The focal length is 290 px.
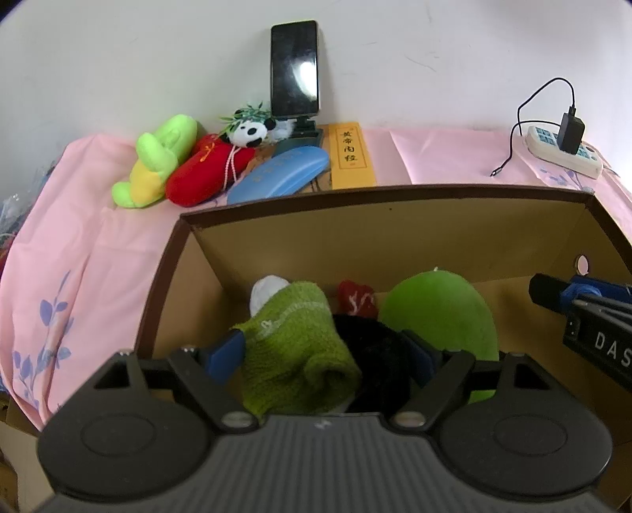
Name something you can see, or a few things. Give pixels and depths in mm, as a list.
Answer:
- dark phone (294, 69): 364 mm

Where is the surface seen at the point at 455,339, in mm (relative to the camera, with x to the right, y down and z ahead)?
(74, 44, 152)

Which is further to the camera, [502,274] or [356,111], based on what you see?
[356,111]

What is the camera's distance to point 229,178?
0.392 metres

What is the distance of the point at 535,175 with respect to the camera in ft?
1.212

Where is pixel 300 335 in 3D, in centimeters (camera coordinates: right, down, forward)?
(-1.2, 3.6, 14.3)

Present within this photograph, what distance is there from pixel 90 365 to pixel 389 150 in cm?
48.9

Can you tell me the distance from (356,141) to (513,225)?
30.2 cm

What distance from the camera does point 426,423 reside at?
0.058m

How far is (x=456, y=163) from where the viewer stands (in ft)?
1.302

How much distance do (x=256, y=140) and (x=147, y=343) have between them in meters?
0.338

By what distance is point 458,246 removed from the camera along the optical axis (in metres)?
0.211

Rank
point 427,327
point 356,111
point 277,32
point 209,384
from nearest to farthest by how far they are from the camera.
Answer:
point 209,384
point 427,327
point 277,32
point 356,111

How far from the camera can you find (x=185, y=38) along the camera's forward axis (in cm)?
34.0

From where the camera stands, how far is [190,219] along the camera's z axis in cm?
18.3

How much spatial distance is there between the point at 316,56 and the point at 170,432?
0.457m

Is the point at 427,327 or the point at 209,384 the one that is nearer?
the point at 209,384

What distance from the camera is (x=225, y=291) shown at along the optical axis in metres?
0.231
